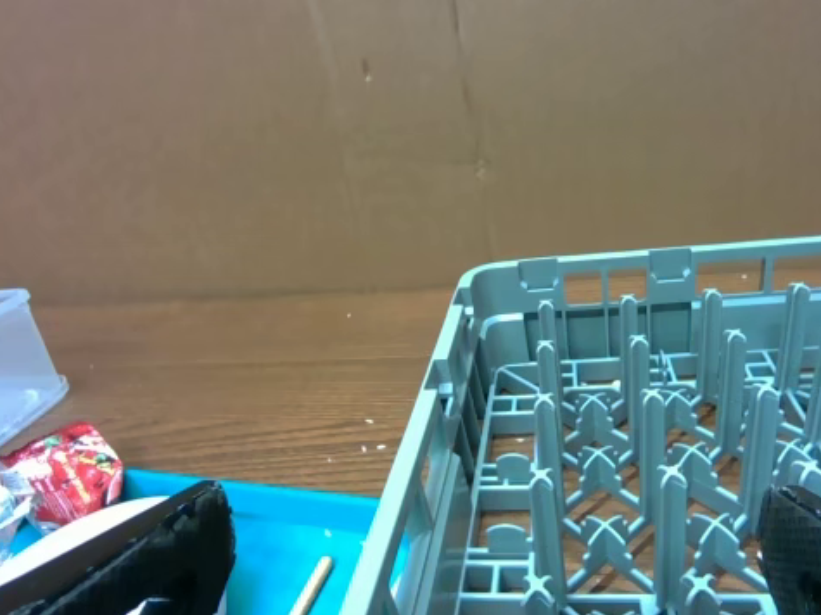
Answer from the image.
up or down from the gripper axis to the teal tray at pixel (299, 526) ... down
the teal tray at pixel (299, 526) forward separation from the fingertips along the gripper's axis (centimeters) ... 18.3
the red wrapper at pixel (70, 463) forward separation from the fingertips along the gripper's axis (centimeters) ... 22.7
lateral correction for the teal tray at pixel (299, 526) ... left
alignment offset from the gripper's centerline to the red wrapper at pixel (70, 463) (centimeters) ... 29.3 left / 18.3 down
